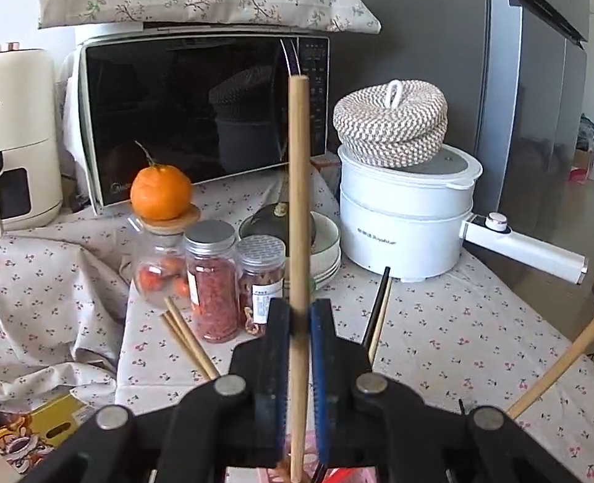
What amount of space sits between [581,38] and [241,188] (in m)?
1.21

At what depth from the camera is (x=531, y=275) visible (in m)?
1.10

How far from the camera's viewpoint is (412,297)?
0.55 m

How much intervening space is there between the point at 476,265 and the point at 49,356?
30.17 inches

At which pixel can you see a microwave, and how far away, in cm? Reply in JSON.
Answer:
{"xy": [192, 128], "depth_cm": 56.5}

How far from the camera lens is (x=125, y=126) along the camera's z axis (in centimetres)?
49.1

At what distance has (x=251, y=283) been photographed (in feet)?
1.45

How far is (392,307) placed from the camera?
0.53 m

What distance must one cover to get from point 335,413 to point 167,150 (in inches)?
21.73

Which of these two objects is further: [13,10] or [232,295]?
[13,10]

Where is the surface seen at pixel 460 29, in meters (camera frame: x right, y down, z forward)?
(0.315, -0.400, 0.599)

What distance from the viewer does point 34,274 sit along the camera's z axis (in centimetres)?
47.1

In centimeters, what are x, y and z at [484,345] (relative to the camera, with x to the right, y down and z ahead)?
(25.1, 14.3, 45.4)

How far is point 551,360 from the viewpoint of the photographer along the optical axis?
1.342 ft

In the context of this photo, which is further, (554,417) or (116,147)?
(116,147)

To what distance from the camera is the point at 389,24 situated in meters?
0.72

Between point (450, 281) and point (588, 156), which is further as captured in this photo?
point (588, 156)

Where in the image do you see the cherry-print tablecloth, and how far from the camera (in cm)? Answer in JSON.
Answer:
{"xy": [470, 346], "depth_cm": 45.6}

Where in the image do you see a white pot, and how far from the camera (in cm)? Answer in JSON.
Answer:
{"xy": [408, 227], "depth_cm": 52.7}

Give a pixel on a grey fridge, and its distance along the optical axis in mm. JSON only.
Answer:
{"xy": [439, 11], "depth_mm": 614}

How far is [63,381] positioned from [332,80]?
89.4 cm

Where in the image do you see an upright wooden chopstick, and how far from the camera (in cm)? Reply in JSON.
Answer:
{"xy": [297, 209], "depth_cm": 13.3}
